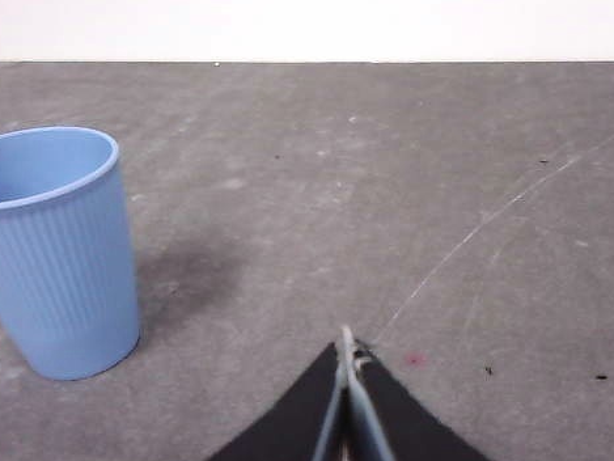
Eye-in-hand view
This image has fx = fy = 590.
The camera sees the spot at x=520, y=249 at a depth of 14.3 inches.
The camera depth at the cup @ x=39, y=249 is 9.9 inches.
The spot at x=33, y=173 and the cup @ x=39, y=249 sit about 2.8 inches from each other.
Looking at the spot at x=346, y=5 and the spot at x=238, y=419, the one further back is the spot at x=346, y=5.
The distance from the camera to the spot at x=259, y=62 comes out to 29.4 inches.
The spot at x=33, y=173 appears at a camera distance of 12.0 inches.
